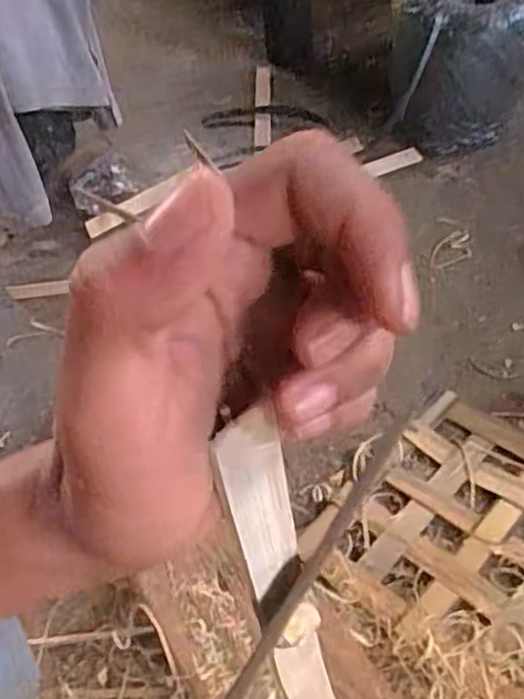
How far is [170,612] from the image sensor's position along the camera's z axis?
0.518 m

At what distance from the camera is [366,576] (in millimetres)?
562

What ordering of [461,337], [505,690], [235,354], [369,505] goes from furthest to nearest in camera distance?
[461,337]
[369,505]
[505,690]
[235,354]

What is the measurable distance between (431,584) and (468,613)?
35mm

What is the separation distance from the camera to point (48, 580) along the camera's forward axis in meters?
0.189

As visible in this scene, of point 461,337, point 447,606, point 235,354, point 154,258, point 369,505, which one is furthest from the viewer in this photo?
point 461,337

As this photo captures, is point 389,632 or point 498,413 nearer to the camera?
point 389,632

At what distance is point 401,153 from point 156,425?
2.879 feet

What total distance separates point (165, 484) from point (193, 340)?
3.3 cm

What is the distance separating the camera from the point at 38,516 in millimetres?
177

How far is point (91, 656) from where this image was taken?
54.7 centimetres

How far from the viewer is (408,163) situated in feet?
3.162

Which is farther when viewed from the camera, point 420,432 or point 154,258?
point 420,432

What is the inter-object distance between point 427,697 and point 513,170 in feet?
2.421

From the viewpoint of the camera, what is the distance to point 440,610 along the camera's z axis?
0.529 metres

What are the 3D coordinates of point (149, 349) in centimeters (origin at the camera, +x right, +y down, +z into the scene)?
(-2.2, 0.0, 14.1)

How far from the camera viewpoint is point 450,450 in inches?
25.12

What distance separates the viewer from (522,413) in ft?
2.163

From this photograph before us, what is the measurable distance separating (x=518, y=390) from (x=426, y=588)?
0.230m

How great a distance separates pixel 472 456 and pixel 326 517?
0.144 meters

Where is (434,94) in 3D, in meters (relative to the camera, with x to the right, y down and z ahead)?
(0.217, -0.320, 0.905)

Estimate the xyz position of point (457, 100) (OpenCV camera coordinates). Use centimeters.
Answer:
(24.7, -31.4, 91.2)

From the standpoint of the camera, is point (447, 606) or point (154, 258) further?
point (447, 606)
